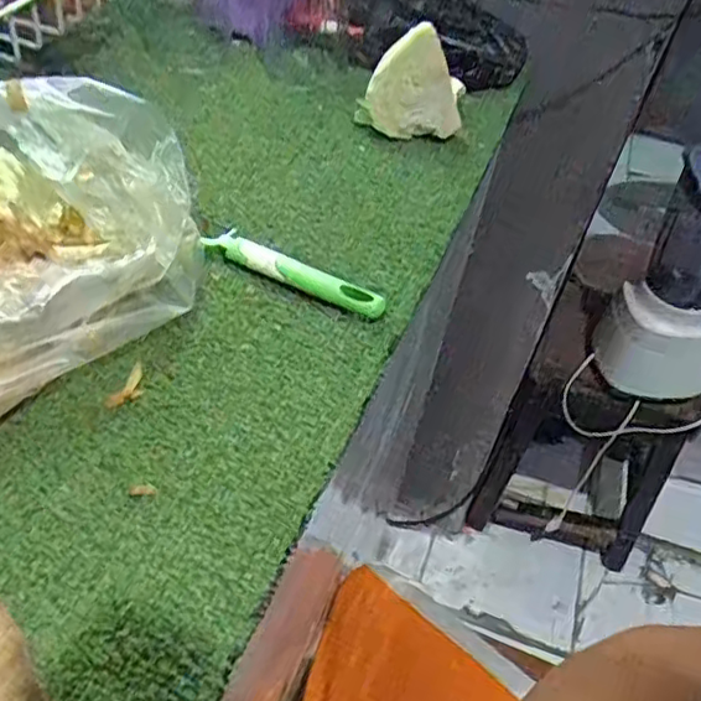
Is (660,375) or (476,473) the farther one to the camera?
(476,473)

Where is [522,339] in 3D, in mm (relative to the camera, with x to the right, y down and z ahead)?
(273, -17, 1163)

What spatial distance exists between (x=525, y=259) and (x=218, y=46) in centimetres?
49.5

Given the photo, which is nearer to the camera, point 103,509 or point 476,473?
point 103,509

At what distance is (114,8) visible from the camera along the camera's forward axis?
0.625 meters

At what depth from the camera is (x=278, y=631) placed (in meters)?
0.663

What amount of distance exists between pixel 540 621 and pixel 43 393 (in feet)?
4.003

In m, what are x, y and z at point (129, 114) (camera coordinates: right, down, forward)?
(-0.125, -0.134, 0.414)

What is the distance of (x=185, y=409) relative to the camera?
391mm

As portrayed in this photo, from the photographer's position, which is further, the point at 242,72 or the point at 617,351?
the point at 617,351

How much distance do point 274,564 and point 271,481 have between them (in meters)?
0.044

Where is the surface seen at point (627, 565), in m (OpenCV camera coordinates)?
(0.540, 0.419, 1.423)

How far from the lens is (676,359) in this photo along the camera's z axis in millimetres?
1138

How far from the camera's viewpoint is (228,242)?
479mm

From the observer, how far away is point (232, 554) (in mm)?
336

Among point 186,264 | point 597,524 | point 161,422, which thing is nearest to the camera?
point 161,422

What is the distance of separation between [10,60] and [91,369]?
0.275 meters

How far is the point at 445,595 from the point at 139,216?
115.4 cm

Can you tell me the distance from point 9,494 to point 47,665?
0.286ft

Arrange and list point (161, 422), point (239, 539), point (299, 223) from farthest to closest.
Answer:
1. point (299, 223)
2. point (161, 422)
3. point (239, 539)

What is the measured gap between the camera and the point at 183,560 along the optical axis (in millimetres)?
332

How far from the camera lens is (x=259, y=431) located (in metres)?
0.386

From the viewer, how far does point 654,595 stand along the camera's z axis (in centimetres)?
139.6
